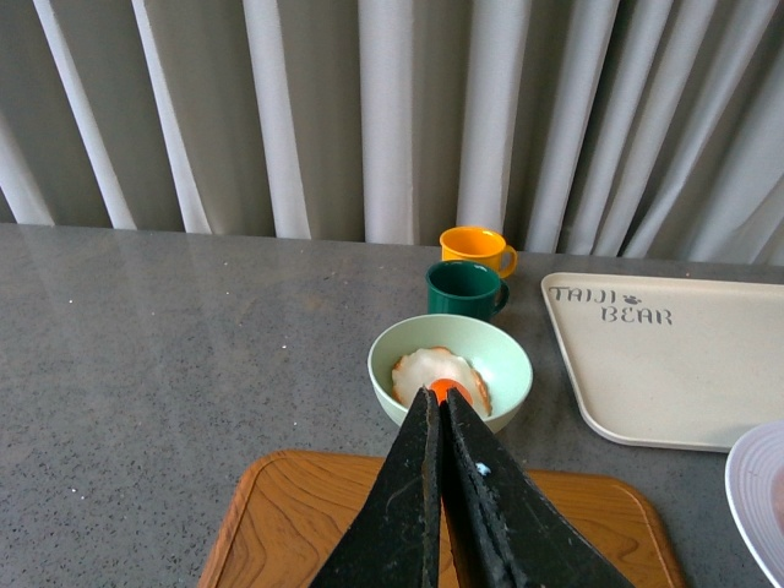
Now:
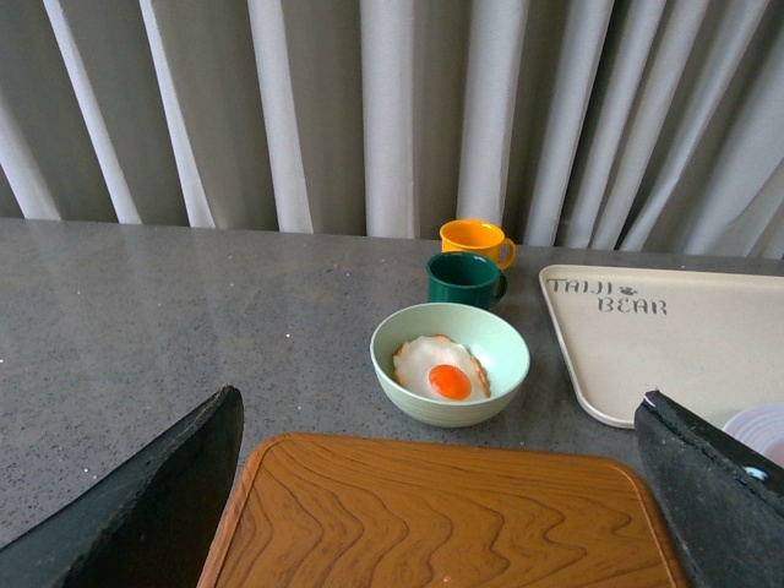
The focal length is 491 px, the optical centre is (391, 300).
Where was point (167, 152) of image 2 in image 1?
[162, 157]
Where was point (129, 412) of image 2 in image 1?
[119, 427]
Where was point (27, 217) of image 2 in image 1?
[20, 222]
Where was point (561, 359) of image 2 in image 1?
[564, 372]
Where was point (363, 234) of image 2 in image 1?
[361, 240]
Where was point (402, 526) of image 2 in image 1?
hidden
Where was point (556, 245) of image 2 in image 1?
[558, 252]
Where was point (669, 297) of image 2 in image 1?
[674, 306]
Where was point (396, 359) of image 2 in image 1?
[394, 373]
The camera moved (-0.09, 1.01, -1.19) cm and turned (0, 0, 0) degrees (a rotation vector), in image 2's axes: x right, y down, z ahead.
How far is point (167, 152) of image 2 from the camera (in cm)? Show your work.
In image 1: (162, 157)
Lens distortion: small
With the camera's turn undone = (162, 157) rotated by (0, 0, 0) degrees = (162, 157)
Disparity in x = 162 - 167 = -5 px, too small to triangulate
Estimated depth ~ 68.9 cm
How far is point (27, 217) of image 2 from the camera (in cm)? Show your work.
In image 1: (20, 222)
Lens distortion: small
With the camera's turn undone = (20, 222) rotated by (0, 0, 0) degrees = (20, 222)
Disparity in x = 20 - 27 = -7 px, too small to triangulate
Estimated depth ~ 74.2 cm
